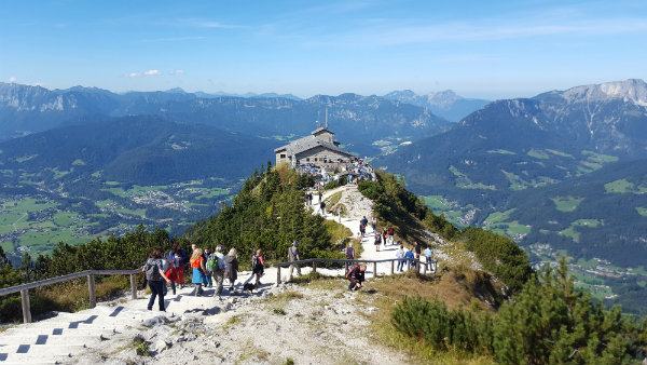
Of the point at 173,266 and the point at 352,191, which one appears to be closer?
the point at 173,266

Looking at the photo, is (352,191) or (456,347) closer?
(456,347)

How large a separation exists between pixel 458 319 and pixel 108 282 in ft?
44.8

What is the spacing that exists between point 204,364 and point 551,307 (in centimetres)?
755

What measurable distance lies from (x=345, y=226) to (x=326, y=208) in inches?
225

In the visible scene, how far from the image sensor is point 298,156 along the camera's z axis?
6606 centimetres

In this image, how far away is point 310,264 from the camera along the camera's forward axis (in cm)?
2173

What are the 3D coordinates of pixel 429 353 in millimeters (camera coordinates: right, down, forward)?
(2561, 4122, 10023)

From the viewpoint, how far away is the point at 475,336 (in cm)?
985

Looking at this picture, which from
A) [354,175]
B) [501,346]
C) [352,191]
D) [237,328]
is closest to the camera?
[501,346]

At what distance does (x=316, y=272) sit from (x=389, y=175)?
42.4 meters

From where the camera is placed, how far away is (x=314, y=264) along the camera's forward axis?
62.7ft

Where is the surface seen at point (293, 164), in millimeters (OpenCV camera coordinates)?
(-4553, -2732, 63812)

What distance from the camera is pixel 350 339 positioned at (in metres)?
11.4

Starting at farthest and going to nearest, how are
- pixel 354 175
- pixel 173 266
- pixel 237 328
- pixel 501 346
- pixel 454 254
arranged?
pixel 354 175
pixel 454 254
pixel 173 266
pixel 237 328
pixel 501 346

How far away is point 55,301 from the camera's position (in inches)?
523

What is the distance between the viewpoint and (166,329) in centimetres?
1106

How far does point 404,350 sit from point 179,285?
371 inches

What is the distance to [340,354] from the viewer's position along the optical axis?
33.6 feet

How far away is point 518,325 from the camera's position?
8359 millimetres

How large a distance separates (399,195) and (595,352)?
42919 millimetres

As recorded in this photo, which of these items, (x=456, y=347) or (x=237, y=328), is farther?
(x=237, y=328)

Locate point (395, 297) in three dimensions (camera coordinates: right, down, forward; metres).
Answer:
(2.92, 4.68, 16.92)
